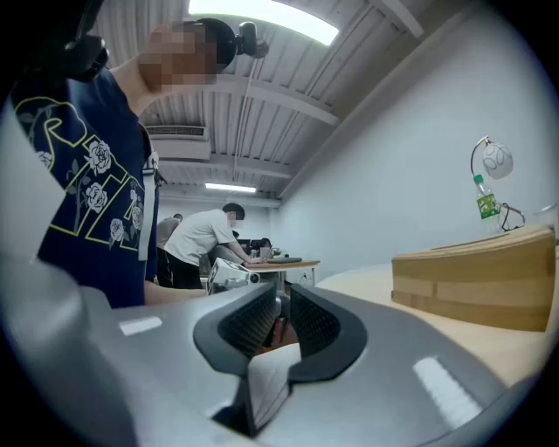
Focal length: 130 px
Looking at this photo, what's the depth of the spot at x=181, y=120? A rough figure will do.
1.6m
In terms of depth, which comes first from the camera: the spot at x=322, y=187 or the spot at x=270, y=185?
The spot at x=322, y=187
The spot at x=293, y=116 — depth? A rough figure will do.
1.9m
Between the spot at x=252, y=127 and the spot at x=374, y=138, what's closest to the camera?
The spot at x=374, y=138
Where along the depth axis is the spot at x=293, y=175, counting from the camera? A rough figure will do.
3.1m
